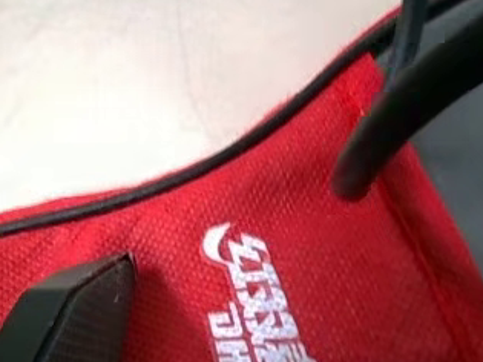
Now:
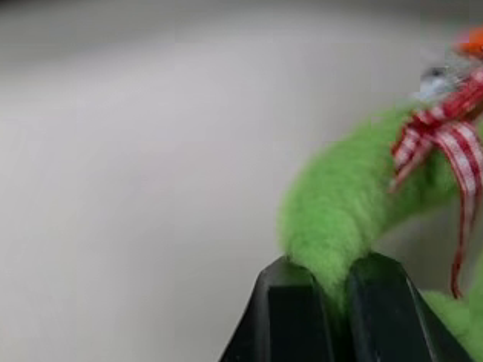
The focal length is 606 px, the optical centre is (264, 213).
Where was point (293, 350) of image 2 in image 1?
on the gripper
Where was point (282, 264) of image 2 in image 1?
on the gripper
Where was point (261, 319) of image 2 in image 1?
on the gripper
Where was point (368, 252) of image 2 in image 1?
on the gripper
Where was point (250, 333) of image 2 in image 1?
on the gripper
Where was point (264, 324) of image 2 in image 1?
on the gripper
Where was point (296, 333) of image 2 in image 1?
on the gripper
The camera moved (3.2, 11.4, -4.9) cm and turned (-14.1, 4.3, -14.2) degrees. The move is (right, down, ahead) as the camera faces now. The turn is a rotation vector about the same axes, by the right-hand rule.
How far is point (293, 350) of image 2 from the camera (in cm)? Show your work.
Same point in image 1: it moves with the camera, so can't triangulate
Depth by eye ~ 7.0 cm
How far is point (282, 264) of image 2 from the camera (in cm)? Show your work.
Same point in image 1: it moves with the camera, so can't triangulate
Depth by eye ~ 8.8 cm
